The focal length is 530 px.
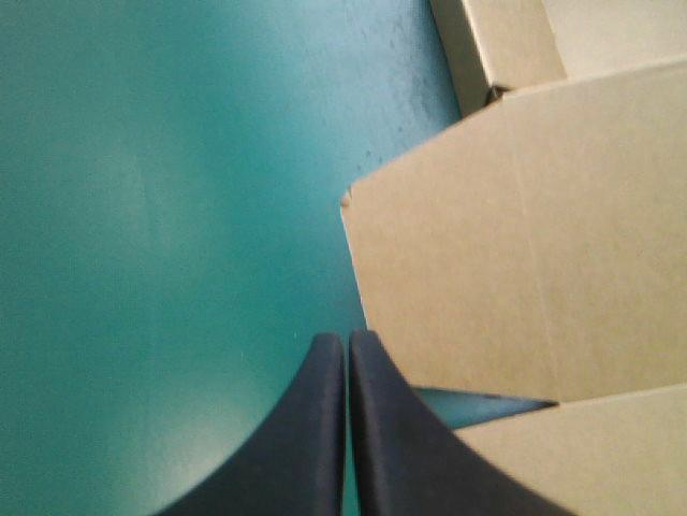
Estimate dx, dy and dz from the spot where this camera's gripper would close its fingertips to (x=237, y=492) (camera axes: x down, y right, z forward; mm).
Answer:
(-1, -13, -57)

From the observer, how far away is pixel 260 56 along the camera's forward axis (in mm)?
435

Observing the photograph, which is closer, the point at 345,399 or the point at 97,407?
the point at 345,399

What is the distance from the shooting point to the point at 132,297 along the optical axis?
39.1 cm

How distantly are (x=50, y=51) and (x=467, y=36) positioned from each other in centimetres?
36.6

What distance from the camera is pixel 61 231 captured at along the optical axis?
1.372 feet

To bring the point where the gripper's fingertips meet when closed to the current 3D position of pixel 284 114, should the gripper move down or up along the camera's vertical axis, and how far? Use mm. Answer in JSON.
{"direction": "up", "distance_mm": 123}

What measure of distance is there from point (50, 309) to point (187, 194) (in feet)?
0.43

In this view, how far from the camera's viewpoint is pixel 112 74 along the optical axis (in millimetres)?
455

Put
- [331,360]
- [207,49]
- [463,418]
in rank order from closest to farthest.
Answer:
[331,360] → [463,418] → [207,49]

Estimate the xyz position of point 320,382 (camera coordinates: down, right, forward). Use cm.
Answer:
(2.6, -0.3, 9.3)

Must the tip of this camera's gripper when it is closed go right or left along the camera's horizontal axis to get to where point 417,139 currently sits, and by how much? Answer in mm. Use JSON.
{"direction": "right", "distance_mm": 55}

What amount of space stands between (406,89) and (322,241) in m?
0.13

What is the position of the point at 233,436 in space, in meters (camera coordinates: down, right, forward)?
(0.134, -0.069, 0.349)

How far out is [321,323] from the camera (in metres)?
0.36

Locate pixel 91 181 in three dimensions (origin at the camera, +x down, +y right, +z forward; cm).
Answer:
(-4.0, -19.8, 42.7)

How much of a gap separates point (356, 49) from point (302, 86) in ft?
0.17

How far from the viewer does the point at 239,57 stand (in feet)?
1.44

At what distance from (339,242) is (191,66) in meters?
0.20

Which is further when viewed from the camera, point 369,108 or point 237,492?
point 369,108

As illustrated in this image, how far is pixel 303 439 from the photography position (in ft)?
0.25

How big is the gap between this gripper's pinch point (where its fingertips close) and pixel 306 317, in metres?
0.25

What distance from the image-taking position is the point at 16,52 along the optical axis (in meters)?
0.48

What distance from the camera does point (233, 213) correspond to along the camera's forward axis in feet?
1.30

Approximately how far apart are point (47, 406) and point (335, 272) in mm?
224

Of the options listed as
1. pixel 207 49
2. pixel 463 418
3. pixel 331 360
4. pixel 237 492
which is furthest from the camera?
pixel 207 49

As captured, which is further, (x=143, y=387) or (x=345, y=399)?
(x=143, y=387)
